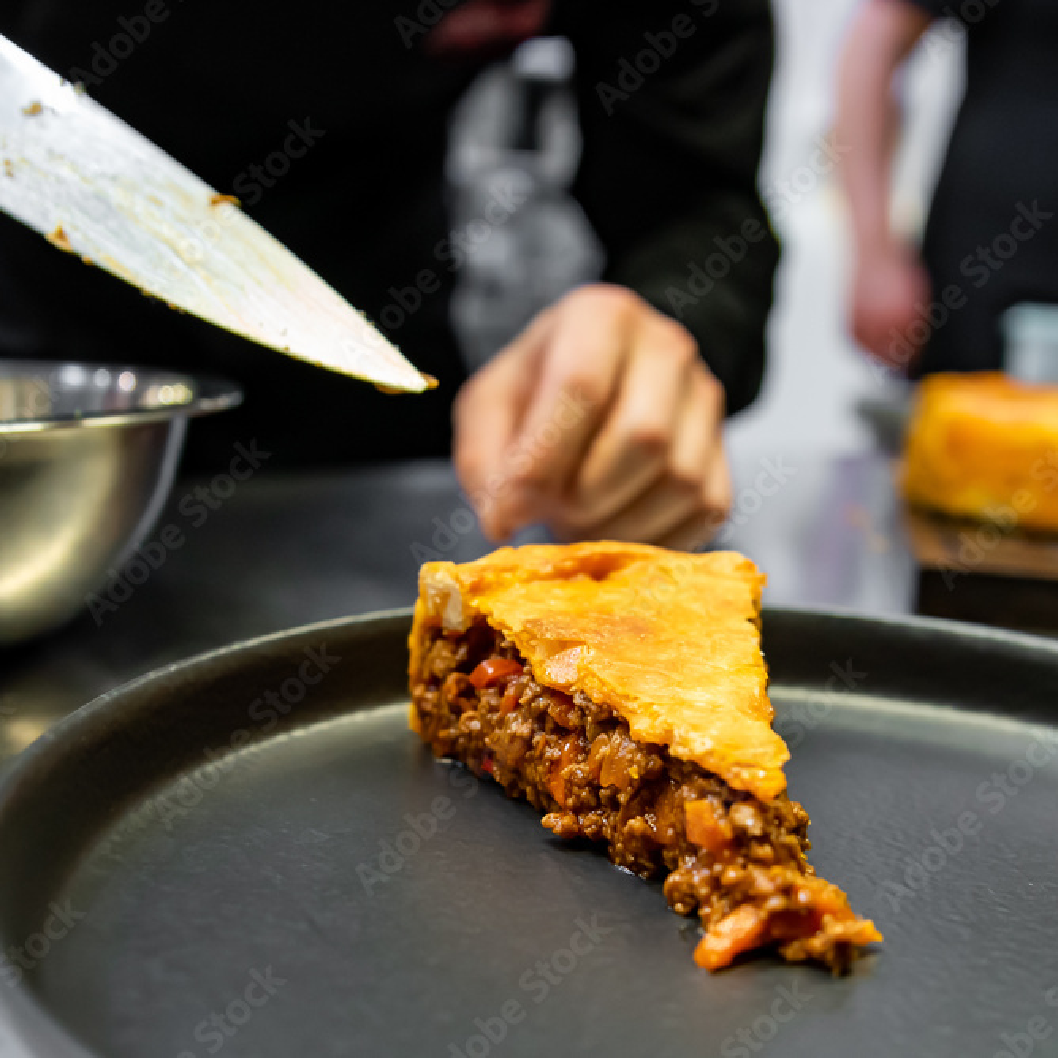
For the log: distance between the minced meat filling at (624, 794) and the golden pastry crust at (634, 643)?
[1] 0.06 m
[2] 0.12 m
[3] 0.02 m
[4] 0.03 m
4
